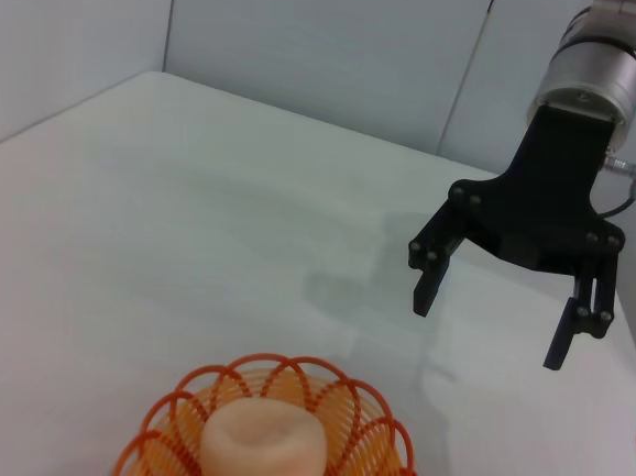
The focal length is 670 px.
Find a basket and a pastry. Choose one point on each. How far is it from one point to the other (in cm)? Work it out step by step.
Basket: pixel (162, 423), depth: about 32.3 cm
Pastry: pixel (260, 442), depth: about 31.2 cm
Difference across the image: about 4.8 cm
Depth difference = 32.3 - 31.2 = 1.1 cm
Straight-line distance = sqrt(difference across the image^2 + depth difference^2) = sqrt(4.8^2 + 1.1^2) = 4.9 cm
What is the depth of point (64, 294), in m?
0.456
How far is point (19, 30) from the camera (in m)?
0.583
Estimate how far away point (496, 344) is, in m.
0.528
